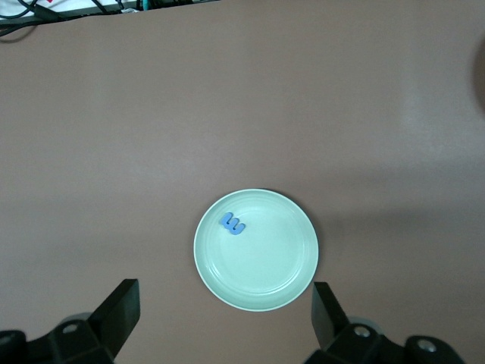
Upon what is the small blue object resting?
A pale green plate
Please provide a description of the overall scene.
A round, pale green plate rests on a plain beige-brown surface, with a small blue object on it. Two black gripper fingers extend into view from the bottom corners. Dark cables are visible in the upper left corner.
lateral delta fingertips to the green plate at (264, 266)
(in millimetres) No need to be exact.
right by 43 mm
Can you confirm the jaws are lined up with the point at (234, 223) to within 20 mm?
no
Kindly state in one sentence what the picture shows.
The picture shows a robotic gripper's view of a pale green plate holding a small blue object on a beige-brown surface.
